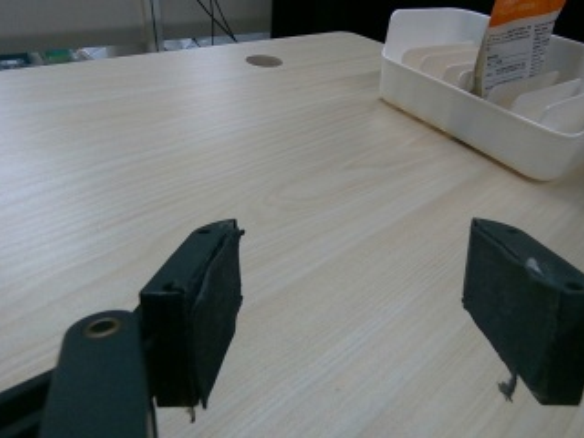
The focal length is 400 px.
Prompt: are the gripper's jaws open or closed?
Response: open

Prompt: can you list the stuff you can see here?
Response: a light wood-look table with a round hole, a white bin with dividers, an orange and white packet, two dark gripper jaws and some dark cables at the back.

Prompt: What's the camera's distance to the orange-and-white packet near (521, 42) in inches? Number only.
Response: 13.4

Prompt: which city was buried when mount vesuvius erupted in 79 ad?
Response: pompeii (herculaneum too)

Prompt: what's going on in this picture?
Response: a gripper with dark jaws is held over a mostly bare, light wood-look table, with a white divided bin holding an orange and white packet towards the back right.

